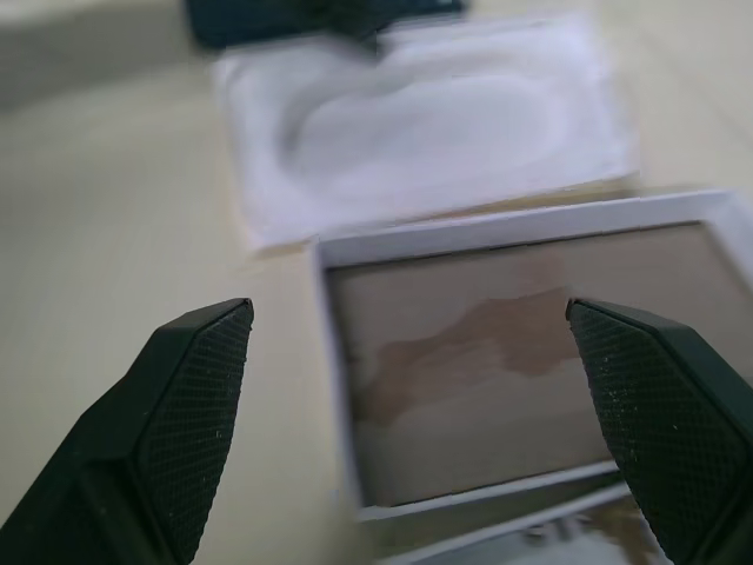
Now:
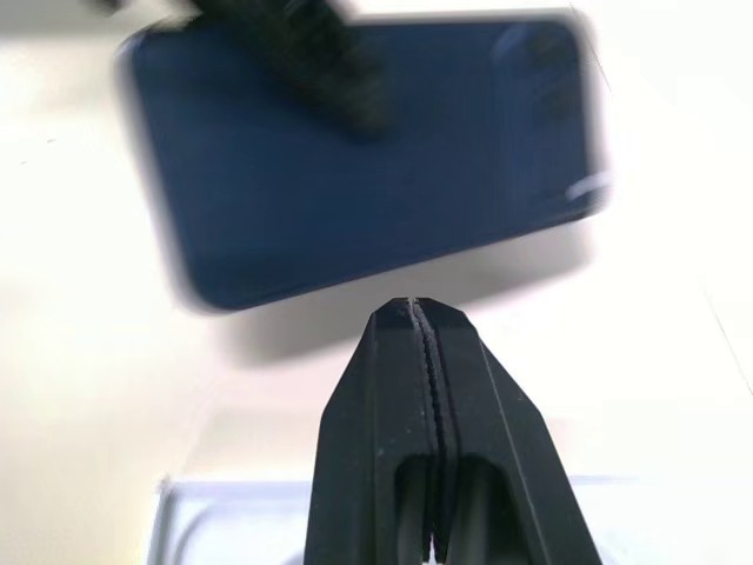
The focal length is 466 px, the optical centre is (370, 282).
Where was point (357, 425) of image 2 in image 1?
on the gripper
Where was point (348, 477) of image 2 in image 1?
on the gripper
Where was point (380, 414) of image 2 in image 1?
on the gripper
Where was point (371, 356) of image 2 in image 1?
on the gripper
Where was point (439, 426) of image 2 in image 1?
on the gripper
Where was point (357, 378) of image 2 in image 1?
on the gripper
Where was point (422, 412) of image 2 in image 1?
on the gripper
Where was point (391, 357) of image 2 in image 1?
on the gripper
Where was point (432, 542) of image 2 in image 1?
out of view
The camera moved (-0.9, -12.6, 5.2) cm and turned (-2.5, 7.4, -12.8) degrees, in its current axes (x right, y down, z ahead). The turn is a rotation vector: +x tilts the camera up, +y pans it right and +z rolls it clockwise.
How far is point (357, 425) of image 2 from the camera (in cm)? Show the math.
Match in image 1: it moves with the camera, so can't triangulate
Estimated depth ~ 6.2 cm
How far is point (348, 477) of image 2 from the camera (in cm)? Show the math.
Match in image 1: it moves with the camera, so can't triangulate
Estimated depth ~ 5.6 cm
